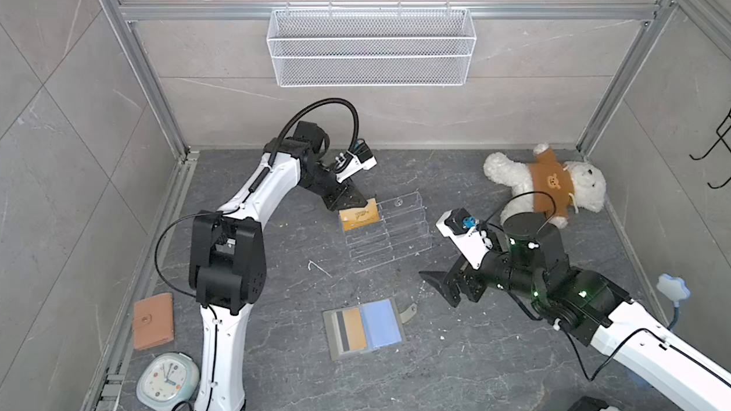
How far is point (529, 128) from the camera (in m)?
1.223
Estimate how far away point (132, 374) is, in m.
0.832
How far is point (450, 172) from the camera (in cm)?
118.0
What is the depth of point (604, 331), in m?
0.500
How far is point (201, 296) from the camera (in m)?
0.597
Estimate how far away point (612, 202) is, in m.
1.167
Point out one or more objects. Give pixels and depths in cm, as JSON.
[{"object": "clear acrylic organizer", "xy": [402, 228], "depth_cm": 101.9}, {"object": "brown leather pouch", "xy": [154, 314], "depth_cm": 89.5}, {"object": "white wire mesh basket", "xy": [322, 53], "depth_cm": 90.0}]
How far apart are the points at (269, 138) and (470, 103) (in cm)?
58.5
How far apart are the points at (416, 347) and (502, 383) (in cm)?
17.8
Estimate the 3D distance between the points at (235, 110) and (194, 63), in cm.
16.0
